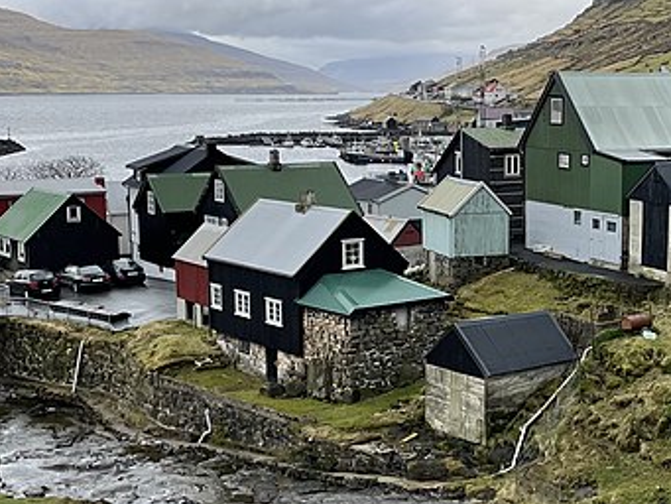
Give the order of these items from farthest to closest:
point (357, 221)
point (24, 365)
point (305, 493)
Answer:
point (24, 365) > point (357, 221) > point (305, 493)

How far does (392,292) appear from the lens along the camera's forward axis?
131ft

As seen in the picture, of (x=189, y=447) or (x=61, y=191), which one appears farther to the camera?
(x=61, y=191)

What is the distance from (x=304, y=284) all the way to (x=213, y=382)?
510 cm

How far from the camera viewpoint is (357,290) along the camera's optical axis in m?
40.0

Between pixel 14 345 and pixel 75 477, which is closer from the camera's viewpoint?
pixel 75 477

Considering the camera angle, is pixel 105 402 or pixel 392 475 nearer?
pixel 392 475

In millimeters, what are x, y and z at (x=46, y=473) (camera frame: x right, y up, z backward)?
(-9117, -7085, -37486)

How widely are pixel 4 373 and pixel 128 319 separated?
5.80 m

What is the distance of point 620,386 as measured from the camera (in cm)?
3363

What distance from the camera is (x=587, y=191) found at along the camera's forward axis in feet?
155

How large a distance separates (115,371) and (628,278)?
20.5 meters

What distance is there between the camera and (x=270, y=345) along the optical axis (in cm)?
4179

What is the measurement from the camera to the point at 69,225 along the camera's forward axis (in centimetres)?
5777

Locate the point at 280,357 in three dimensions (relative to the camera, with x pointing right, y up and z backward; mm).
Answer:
(-1946, -3823, -41478)

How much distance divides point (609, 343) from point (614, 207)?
11249 millimetres

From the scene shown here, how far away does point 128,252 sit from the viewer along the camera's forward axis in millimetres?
61630

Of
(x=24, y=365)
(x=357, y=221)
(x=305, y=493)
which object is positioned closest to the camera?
(x=305, y=493)

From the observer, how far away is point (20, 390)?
48304 mm

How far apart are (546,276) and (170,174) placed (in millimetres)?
22021

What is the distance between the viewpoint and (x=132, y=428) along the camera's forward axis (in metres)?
42.2

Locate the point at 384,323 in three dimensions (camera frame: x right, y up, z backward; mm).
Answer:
(1730, -2507, -39442)

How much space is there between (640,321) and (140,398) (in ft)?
63.1
